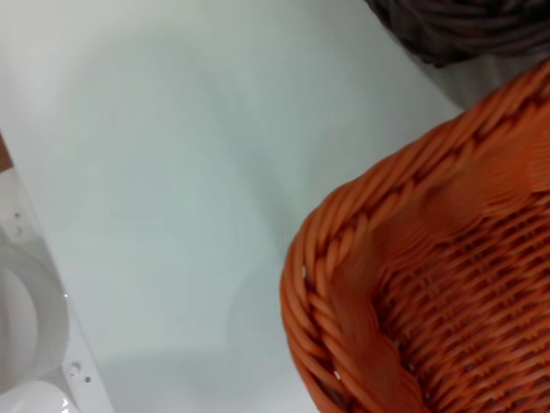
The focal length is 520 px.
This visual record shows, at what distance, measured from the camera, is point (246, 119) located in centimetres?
24.6

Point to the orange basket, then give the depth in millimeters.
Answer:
(412, 285), 221 millimeters

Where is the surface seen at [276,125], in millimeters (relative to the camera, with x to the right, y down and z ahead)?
(-2, -39, 245)

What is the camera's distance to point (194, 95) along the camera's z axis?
0.814 ft

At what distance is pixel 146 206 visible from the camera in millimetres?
245

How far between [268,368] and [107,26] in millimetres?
179

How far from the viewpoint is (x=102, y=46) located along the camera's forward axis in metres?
0.252

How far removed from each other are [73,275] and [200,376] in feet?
0.247

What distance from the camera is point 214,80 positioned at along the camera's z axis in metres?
0.248

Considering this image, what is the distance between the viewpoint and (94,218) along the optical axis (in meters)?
0.246

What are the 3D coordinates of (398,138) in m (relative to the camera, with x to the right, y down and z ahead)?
(0.055, -0.032, 0.242)

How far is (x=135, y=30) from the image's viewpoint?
0.826 feet

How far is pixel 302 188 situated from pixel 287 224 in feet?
0.060

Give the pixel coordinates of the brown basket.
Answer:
(464, 29)

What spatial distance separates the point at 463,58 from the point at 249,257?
0.133 metres

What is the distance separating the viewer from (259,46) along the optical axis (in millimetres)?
249
